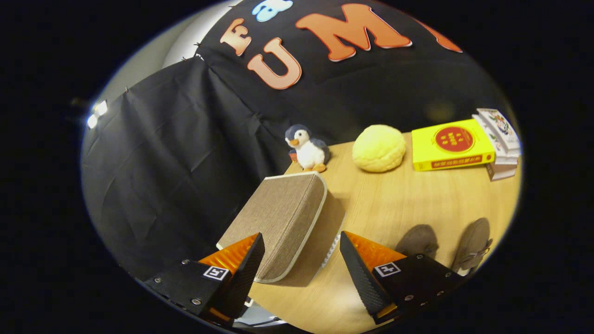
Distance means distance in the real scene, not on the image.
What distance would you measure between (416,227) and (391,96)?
1.711 ft

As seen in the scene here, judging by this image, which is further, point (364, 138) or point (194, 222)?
point (194, 222)

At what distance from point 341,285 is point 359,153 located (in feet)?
1.296

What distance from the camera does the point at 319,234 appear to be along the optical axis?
0.967 ft

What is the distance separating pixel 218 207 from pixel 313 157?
0.697m

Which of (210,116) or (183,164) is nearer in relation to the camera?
(183,164)

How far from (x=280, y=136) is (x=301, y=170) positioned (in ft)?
1.513

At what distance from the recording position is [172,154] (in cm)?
67.4

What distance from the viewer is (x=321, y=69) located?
0.505 m

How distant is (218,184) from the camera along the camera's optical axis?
857mm

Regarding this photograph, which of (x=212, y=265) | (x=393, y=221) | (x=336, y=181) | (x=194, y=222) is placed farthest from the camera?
(x=194, y=222)

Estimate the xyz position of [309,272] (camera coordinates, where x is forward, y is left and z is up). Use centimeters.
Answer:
(26.4, -1.6, -24.8)

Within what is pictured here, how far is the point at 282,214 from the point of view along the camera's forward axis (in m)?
0.265

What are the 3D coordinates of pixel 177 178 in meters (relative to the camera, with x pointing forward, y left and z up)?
(0.686, 0.744, -0.040)

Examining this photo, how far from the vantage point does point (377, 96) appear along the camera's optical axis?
47.8 centimetres

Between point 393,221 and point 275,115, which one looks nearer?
point 393,221

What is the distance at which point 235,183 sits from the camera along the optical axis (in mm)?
931

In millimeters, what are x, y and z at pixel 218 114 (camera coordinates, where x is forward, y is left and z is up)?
(882, 581, 472)

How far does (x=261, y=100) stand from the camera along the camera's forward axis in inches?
34.68

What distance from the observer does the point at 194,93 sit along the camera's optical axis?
2.428 feet

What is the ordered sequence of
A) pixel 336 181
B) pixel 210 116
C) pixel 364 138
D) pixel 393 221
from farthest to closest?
1. pixel 210 116
2. pixel 336 181
3. pixel 364 138
4. pixel 393 221

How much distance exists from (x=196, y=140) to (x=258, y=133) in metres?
0.437

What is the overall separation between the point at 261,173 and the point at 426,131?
1.021 m
